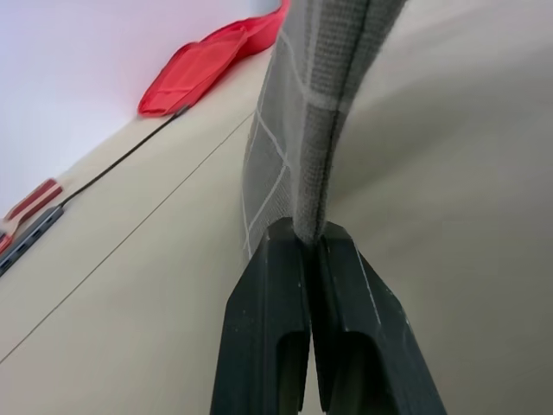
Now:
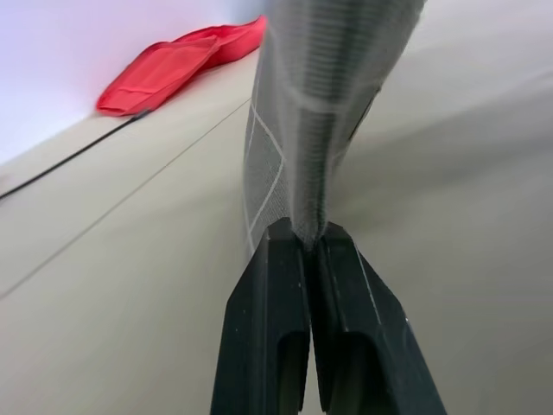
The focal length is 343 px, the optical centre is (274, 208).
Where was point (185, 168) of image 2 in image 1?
[229, 151]
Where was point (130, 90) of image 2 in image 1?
[167, 91]
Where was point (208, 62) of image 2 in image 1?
[238, 54]
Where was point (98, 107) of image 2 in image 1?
[141, 111]
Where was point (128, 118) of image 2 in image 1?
[169, 116]
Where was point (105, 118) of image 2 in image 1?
[148, 120]
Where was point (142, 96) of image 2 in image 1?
[179, 94]
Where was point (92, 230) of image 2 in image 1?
[154, 213]
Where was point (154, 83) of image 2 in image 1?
[189, 81]
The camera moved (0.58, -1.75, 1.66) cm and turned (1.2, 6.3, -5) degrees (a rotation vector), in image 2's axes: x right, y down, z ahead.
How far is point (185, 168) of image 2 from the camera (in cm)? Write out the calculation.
In image 1: (229, 151)
Lens distortion: small
Corrected for the turn = (229, 151) rotated by (-1.2, -6.3, 5) degrees = (195, 152)
Disparity in y = 152 − 168 = -16 px
Pixels from centre = 152 − 208 = -56 px
Depth = (focal length × move down − pixels from centre × move ahead) ÷ disparity = (343 × (-1.75) − (-56) × 1.66) ÷ (-16) = (-600.25 − (-92.96)) ÷ (-16) = -507.29 ÷ (-16) = 31.7 cm
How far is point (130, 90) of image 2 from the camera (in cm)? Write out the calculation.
In image 1: (167, 91)
Lens distortion: small
Corrected for the turn = (167, 91) rotated by (-1.2, -6.3, 5) degrees = (136, 84)
Disparity in x = 136 − 130 = 6 px, too small to triangulate
Estimated depth ≈ 55.4 cm
